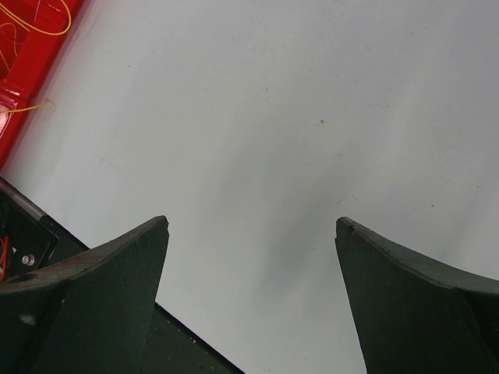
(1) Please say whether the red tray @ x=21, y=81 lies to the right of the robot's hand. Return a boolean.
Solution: False
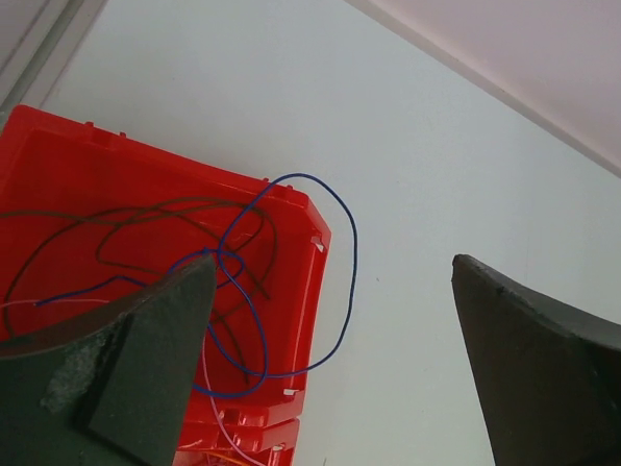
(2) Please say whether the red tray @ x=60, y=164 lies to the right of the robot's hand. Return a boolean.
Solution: False
